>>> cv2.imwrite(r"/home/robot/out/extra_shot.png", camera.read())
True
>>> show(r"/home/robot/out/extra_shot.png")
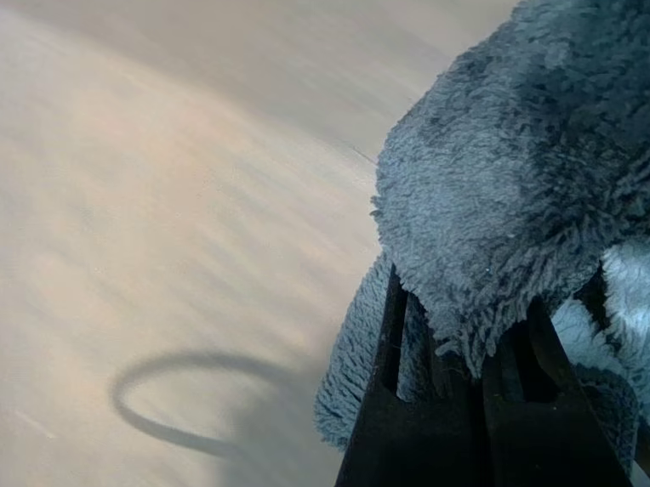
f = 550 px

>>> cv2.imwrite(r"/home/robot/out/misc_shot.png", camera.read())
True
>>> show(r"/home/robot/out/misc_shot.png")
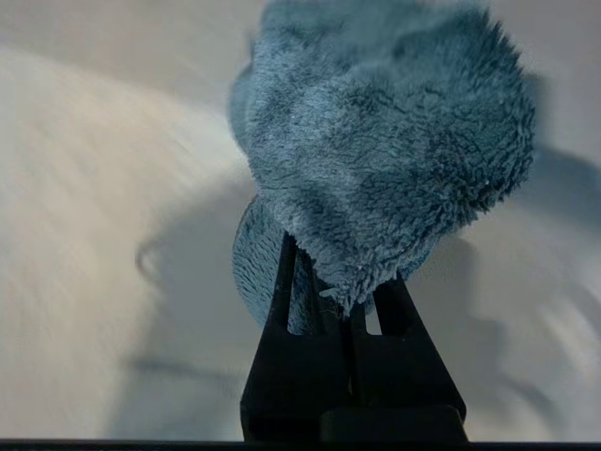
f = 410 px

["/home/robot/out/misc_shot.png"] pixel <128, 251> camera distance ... 0.280 meters
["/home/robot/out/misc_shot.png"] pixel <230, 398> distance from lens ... 0.286 meters
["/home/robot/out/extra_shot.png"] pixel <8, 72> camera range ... 0.228 meters
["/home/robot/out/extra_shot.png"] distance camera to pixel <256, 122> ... 0.174 meters
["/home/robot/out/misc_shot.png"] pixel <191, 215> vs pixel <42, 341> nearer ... pixel <191, 215>
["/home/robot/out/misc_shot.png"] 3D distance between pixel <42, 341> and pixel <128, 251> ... 0.121 meters
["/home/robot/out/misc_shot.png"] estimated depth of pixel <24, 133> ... 0.277 meters
